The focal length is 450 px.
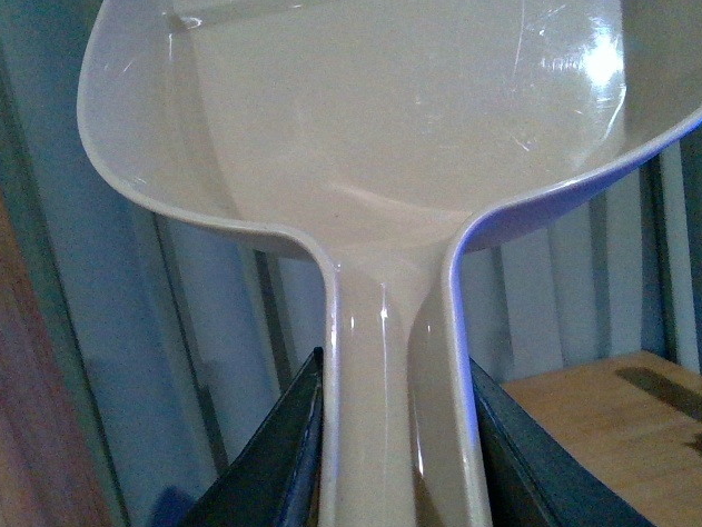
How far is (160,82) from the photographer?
0.193 meters

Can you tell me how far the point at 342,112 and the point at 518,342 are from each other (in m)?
0.650

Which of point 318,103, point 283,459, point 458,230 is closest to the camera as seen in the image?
point 283,459

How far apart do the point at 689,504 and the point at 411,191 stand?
502 mm

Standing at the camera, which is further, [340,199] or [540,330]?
[540,330]

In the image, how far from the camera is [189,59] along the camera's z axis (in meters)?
0.203

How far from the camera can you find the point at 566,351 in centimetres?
74.6

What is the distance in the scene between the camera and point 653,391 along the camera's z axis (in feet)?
2.120

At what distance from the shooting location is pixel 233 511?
0.193 ft

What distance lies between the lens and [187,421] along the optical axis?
724 mm

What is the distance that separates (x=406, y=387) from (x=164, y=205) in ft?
0.234

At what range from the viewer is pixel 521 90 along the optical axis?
0.565 ft

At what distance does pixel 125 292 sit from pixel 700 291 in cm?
87.3

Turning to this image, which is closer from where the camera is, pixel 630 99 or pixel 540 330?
pixel 630 99

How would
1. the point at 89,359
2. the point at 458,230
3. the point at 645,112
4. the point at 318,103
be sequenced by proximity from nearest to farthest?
the point at 458,230, the point at 645,112, the point at 318,103, the point at 89,359

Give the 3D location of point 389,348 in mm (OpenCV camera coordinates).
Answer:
(8, 18, 92)

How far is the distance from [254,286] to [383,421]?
61.9 centimetres

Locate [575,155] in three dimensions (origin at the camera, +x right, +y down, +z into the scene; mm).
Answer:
(80, -39, 158)

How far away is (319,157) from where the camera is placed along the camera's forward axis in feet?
0.591

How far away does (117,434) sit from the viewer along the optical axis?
25.83 inches

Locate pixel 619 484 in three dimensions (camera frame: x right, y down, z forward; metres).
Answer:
(0.299, 0.246, 0.487)

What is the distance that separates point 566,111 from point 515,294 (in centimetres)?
59.6
